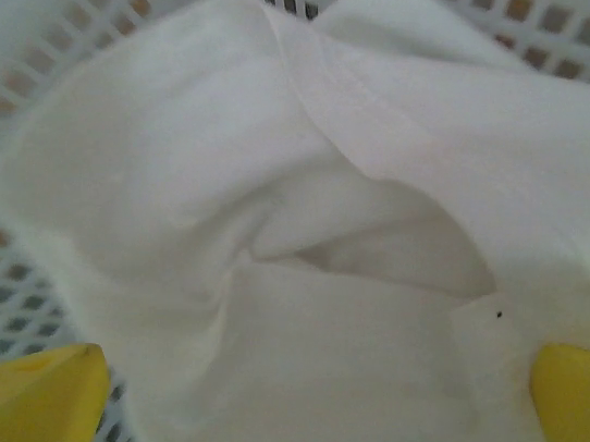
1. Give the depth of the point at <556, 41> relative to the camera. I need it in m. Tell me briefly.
Roughly 0.116m from the viewpoint.
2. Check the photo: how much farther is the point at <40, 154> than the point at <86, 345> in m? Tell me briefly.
0.063m.
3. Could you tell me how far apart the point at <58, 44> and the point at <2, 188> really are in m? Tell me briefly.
Estimated: 0.054m.
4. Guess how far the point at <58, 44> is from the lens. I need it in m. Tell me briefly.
Maybe 0.148m.
